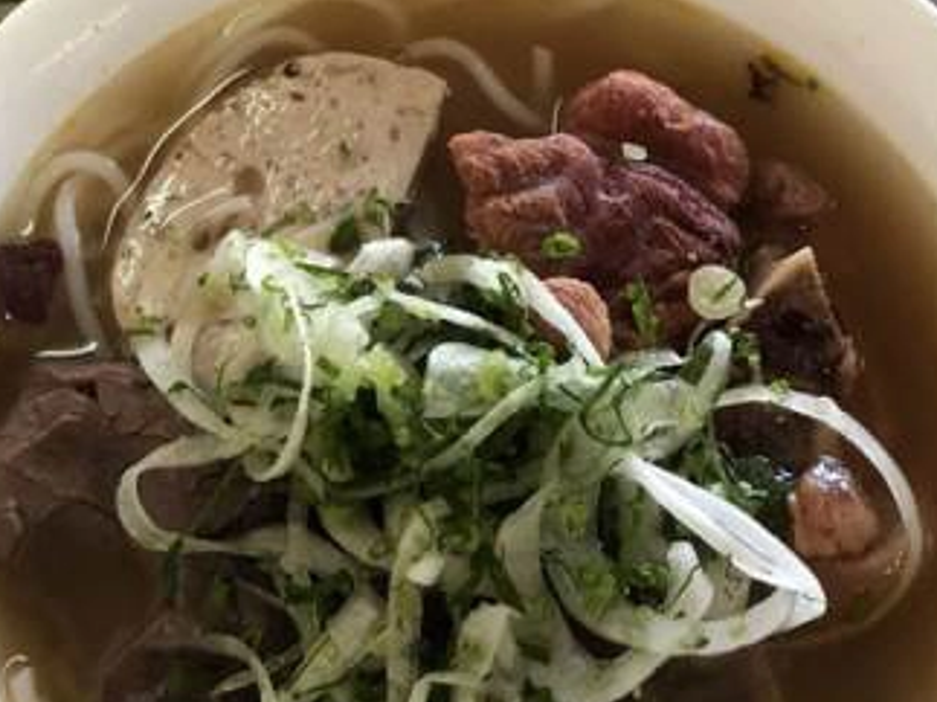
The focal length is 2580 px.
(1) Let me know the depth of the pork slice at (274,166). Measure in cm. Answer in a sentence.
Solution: The distance from the camera to the pork slice at (274,166) is 42.8 centimetres.
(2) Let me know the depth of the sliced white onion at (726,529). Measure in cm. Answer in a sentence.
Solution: The distance from the camera to the sliced white onion at (726,529) is 36.6 centimetres.
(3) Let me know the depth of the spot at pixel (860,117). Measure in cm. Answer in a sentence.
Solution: The distance from the camera to the spot at pixel (860,117) is 41.2 centimetres.
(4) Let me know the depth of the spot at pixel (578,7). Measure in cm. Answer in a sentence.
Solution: The distance from the camera to the spot at pixel (578,7) is 43.1 centimetres.
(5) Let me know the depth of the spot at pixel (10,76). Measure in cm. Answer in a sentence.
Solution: The distance from the camera to the spot at pixel (10,76) is 39.0 centimetres.
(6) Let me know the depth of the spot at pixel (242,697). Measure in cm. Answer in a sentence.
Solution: The distance from the camera to the spot at pixel (242,697) is 37.8 centimetres.
